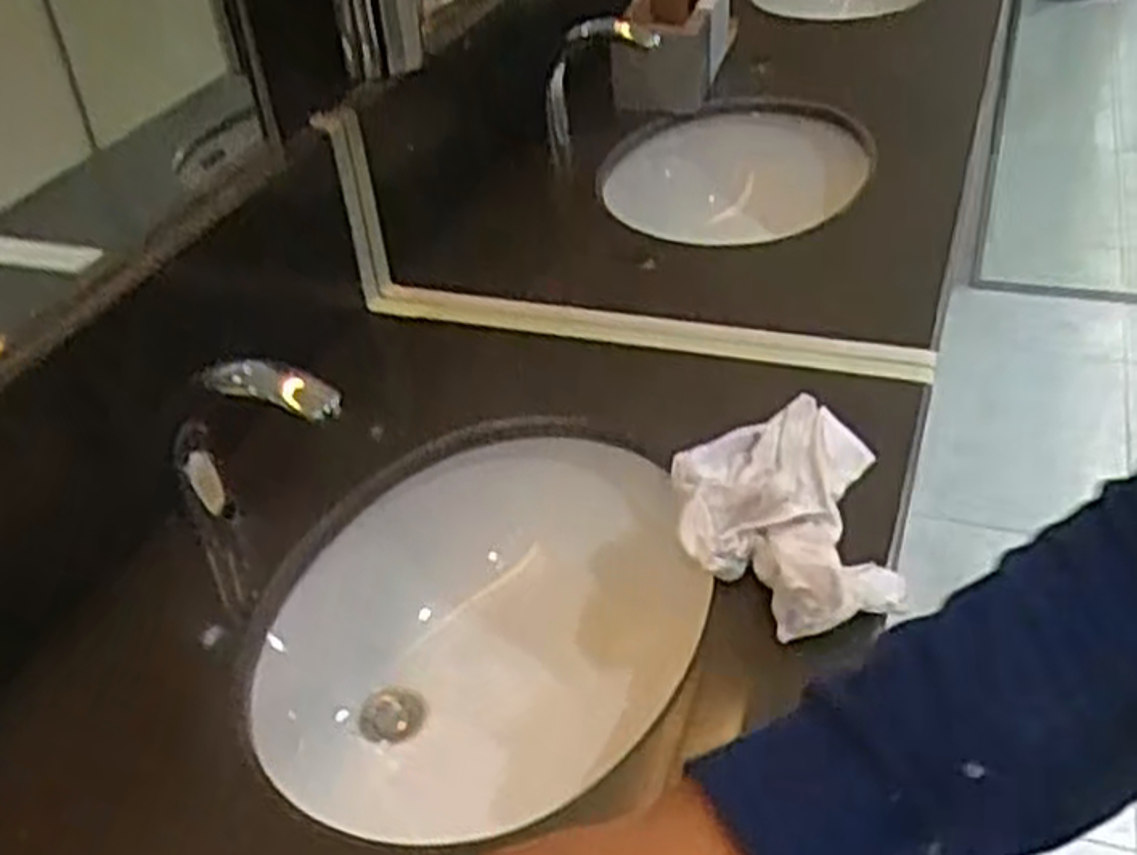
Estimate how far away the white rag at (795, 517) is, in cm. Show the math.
Opposite edges: (756, 423), (819, 634)
True size ≈ 17.0 cm
Apparent size = √((819 − 756)² + (634 − 423)²) = 220 px
Focal length ≈ 1130 px
Distance = focal length × true size / apparent size = 1130 × 17.0 / 220 = 87.3 cm
